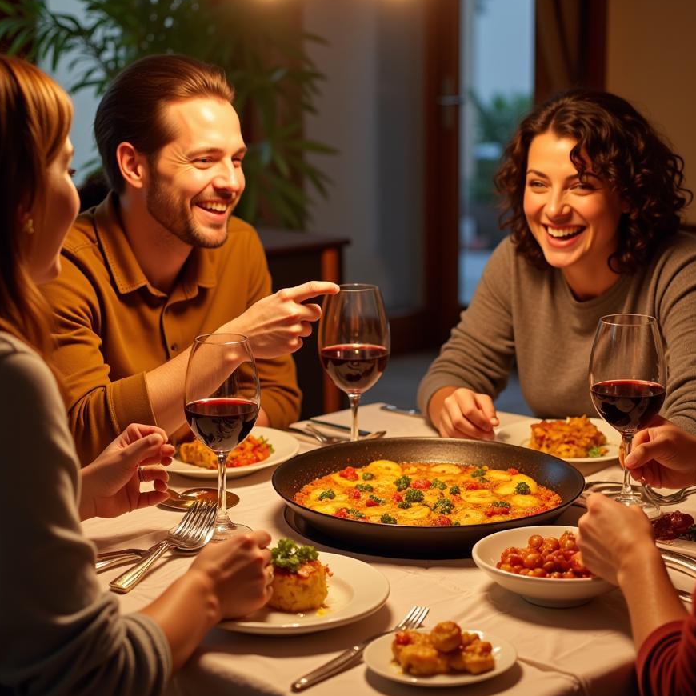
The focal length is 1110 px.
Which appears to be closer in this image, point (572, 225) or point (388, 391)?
point (572, 225)

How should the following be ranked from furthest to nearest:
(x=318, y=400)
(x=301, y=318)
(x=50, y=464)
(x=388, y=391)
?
(x=388, y=391)
(x=318, y=400)
(x=301, y=318)
(x=50, y=464)

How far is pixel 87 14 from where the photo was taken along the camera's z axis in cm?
508

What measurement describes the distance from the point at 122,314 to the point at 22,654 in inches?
52.1

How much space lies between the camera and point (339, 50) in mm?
6293

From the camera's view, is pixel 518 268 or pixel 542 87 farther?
pixel 542 87

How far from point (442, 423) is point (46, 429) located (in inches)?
46.3

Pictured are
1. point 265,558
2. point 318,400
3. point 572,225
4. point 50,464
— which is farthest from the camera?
point 318,400

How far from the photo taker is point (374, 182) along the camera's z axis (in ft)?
21.9

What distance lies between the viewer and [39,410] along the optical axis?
1.13 metres

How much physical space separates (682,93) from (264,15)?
1936 mm

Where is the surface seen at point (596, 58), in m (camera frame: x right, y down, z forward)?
(1.24, -1.44, 5.56)

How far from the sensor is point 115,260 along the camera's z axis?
2.39 m

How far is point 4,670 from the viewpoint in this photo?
3.72 feet

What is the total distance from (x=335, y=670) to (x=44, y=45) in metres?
4.29

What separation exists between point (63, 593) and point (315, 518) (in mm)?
504

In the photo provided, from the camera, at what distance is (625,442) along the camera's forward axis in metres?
1.74

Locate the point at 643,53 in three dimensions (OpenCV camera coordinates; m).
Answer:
(1.41, -1.41, 5.31)

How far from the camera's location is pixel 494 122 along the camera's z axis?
6733mm

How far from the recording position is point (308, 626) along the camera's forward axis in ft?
4.23

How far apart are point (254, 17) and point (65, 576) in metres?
4.06

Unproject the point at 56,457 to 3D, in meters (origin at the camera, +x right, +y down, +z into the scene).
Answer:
(-0.30, 0.11, 1.14)

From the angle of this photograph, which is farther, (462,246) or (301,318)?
(462,246)
